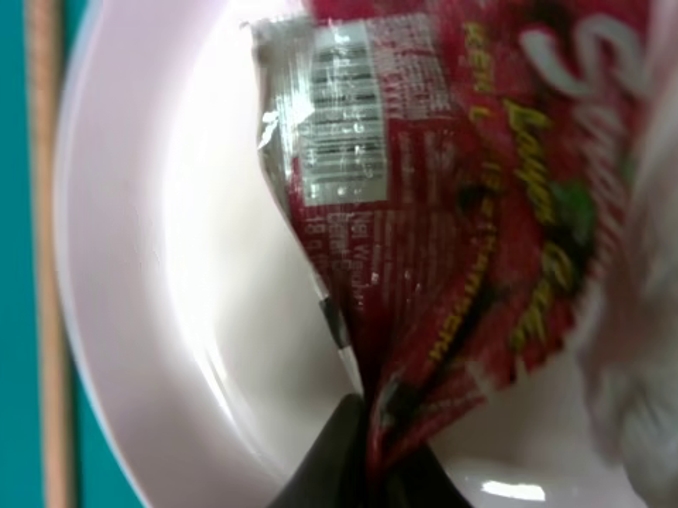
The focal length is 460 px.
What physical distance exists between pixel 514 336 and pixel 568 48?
2.17 inches

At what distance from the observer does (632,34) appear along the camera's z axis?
3.23 inches

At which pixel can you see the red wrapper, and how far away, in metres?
(445, 212), 0.086 metres

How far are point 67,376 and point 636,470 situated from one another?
14.0 centimetres

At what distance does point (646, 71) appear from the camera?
0.08 meters

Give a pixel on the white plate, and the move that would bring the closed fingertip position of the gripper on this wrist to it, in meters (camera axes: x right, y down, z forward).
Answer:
(191, 282), offset (-0.039, -0.028, 0.008)

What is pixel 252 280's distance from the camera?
4.05 inches

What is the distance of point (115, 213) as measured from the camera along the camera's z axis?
9.8 cm

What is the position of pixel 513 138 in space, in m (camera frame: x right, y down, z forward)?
(0.033, -0.022, 0.083)

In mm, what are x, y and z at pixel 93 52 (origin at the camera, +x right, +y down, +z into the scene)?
(-46, -38, 88)

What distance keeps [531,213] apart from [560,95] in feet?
0.07

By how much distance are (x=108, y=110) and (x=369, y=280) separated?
0.200 feet

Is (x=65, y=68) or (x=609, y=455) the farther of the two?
(x=65, y=68)

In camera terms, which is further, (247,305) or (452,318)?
(247,305)

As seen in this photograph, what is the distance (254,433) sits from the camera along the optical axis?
4.14 inches

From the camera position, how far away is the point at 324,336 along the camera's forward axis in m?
0.10

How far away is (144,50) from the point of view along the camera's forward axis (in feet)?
0.29

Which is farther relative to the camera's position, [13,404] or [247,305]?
[13,404]

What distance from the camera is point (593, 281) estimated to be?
0.09 meters
